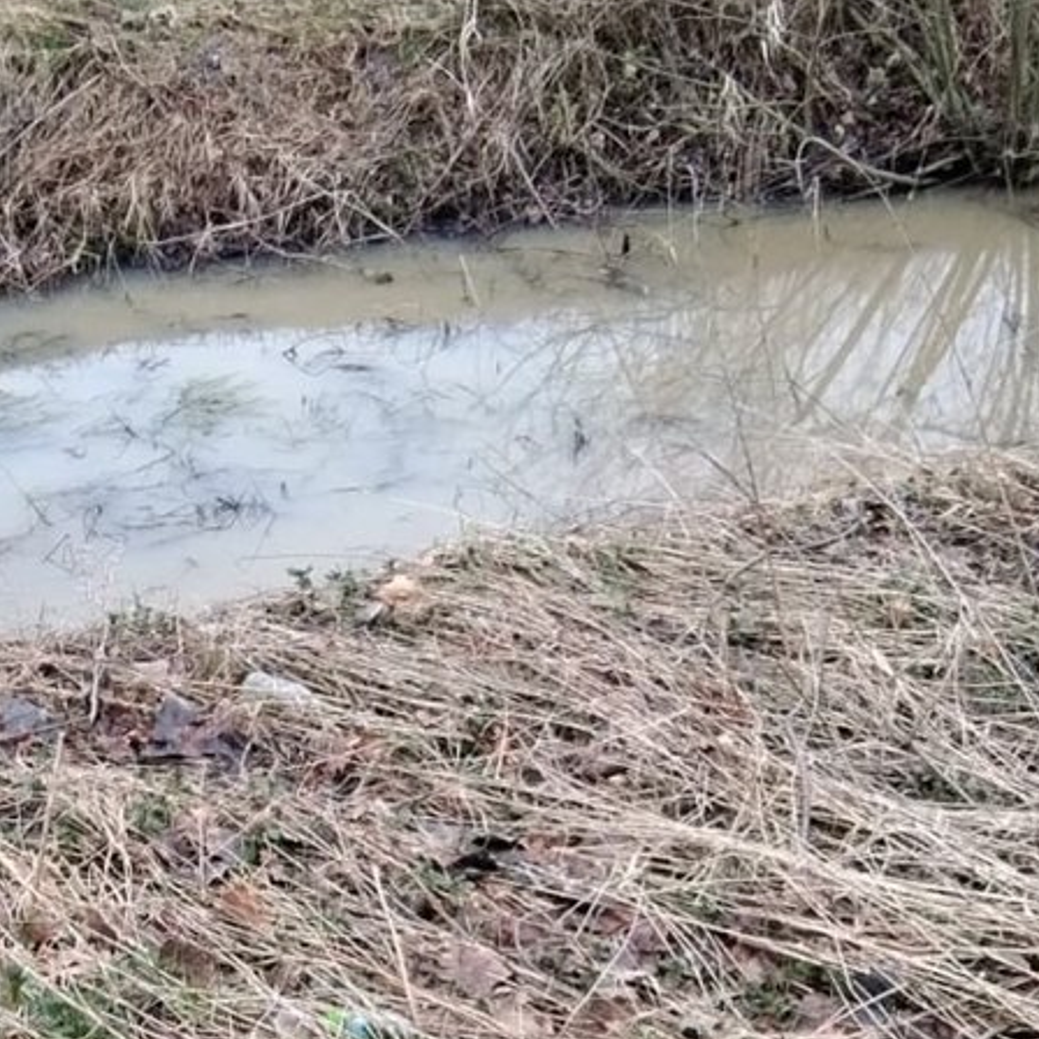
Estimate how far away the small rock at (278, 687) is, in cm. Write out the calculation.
Edges: (241, 682), (316, 704)
Actual size: about 18.9 cm
Size in pixels = sqrt((316 - 241)^2 + (704 - 682)^2) = 78 px
Focal length: about 1850 px
Distance = focal length * actual size / size in pixels = 1850 * 18.9 / 78 = 448.3 cm
